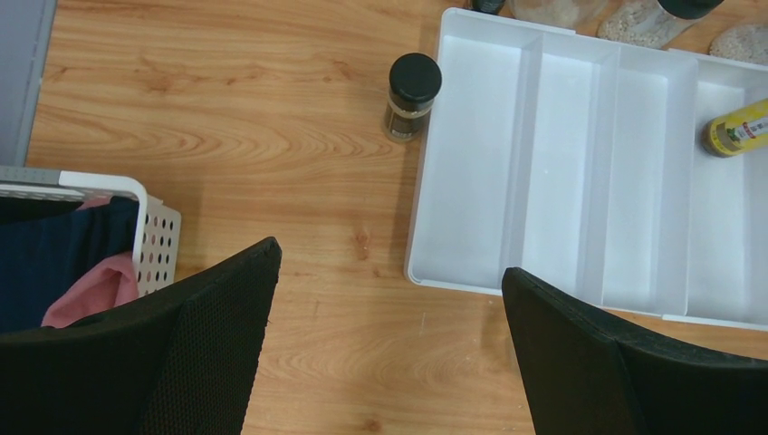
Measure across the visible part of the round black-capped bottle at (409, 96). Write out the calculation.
Physical span ≈ 3.5 cm
Edges: (389, 94), (433, 99)
Apparent span = √((433 − 389)² + (99 − 94)²) = 44 px
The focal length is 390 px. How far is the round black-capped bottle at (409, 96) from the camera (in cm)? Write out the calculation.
Distance from the camera = focal length × physical span / apparent span = 390 × 3.5 / 44 = 31.0 cm
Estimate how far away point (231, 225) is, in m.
0.374
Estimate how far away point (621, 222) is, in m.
0.405
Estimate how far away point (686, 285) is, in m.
0.367
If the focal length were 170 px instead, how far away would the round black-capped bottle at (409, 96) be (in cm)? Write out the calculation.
Distance from the camera = focal length × physical span / apparent span = 170 × 3.5 / 44 = 13.5 cm
